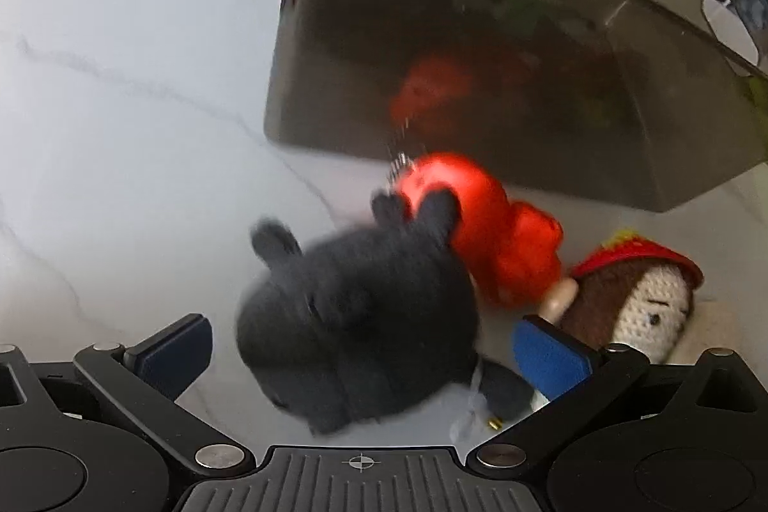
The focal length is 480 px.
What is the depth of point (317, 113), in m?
0.20
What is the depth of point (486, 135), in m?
0.21
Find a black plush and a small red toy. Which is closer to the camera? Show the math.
Black plush: at (357, 326), depth ~ 13.3 cm
Small red toy: at (506, 243), depth ~ 19.3 cm
Compare the depths: 13.3 < 19.3
Closer: black plush
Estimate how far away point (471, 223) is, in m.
0.19
